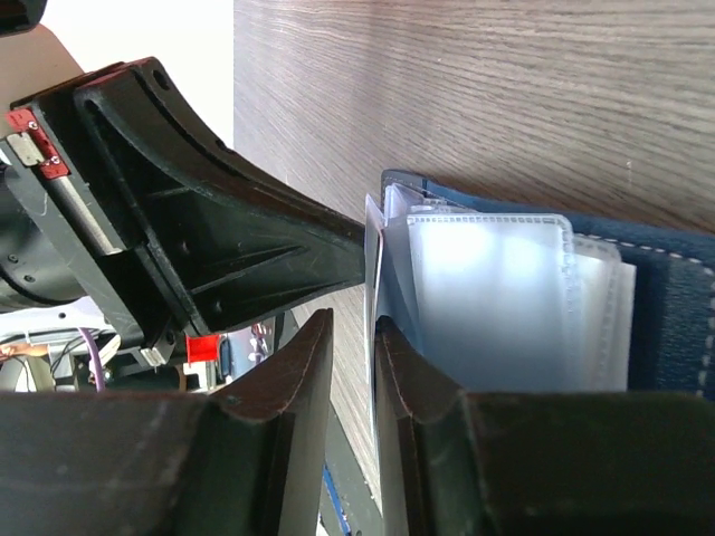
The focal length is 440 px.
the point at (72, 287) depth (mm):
160
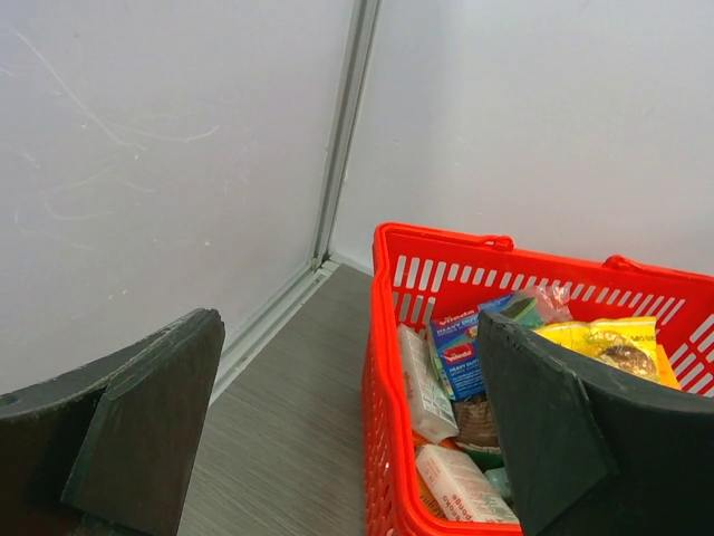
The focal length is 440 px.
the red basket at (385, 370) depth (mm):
312
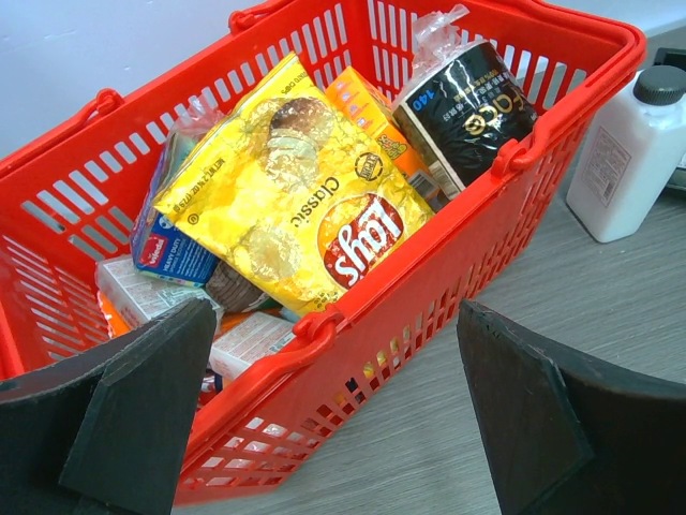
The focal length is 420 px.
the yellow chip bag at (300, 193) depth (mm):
356
